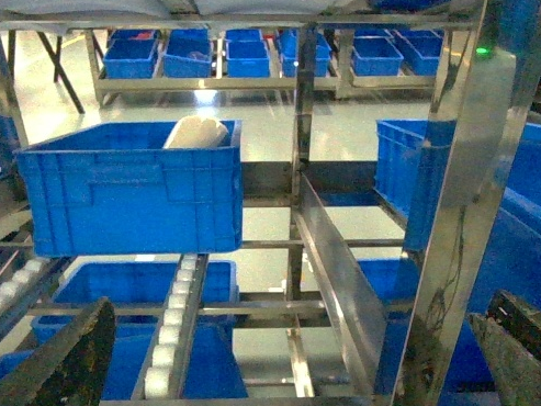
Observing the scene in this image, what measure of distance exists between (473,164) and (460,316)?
11.5 cm

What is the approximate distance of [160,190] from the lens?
0.632 m

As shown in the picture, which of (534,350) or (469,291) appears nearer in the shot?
(534,350)

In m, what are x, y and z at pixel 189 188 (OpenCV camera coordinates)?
(-0.115, -0.021, 0.634)

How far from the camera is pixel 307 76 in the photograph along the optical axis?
0.949 metres

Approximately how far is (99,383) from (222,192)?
1.826ft

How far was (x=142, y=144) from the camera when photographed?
991mm

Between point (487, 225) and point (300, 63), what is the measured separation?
2.416 feet

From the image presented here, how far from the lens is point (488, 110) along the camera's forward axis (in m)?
0.236

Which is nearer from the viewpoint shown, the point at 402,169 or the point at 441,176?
the point at 441,176

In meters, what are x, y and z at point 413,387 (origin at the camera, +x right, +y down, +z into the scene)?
(0.107, 0.140, 0.334)

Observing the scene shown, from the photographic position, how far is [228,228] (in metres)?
0.663

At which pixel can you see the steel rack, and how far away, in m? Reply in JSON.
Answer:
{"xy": [340, 270], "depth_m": 0.606}

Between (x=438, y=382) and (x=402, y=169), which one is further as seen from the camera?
(x=402, y=169)

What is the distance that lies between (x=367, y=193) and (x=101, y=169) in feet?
2.016

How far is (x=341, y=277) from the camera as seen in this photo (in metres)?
0.597

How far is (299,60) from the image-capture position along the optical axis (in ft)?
3.069

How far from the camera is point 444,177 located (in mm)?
253
